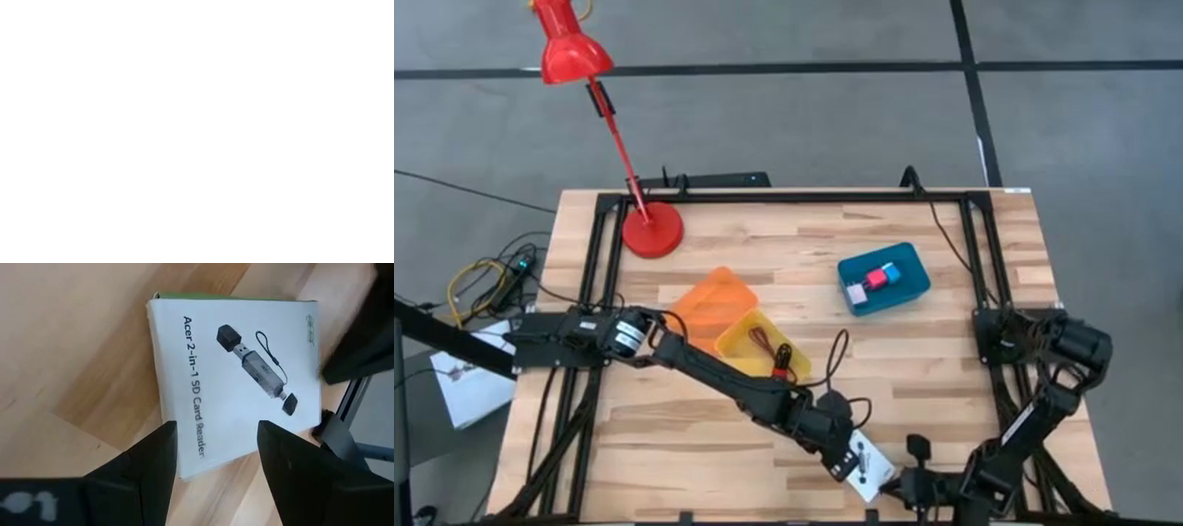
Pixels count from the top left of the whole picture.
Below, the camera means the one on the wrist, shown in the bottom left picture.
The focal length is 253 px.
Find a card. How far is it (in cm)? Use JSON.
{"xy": [242, 378], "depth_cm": 13.2}
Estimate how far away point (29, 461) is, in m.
0.098
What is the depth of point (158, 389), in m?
0.125
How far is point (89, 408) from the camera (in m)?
0.109
